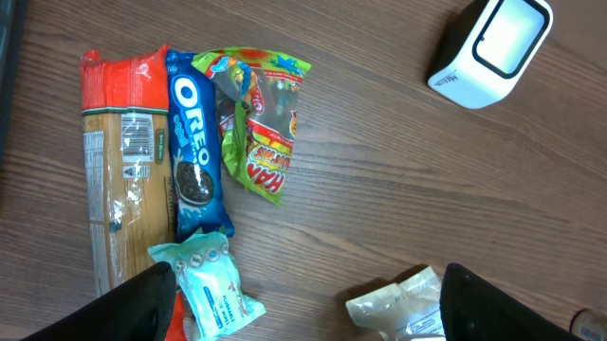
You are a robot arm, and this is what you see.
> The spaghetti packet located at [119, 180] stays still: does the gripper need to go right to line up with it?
No
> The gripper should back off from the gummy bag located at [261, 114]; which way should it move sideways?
right
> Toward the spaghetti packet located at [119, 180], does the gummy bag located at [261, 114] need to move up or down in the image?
down
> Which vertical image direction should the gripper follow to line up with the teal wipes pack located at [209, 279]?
down
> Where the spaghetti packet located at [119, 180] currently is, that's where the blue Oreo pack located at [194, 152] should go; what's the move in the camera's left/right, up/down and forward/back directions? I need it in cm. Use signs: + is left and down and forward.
[+5.7, +2.7, -2.8]
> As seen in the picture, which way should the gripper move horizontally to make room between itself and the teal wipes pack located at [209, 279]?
right
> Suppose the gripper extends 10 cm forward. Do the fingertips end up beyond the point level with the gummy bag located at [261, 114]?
No
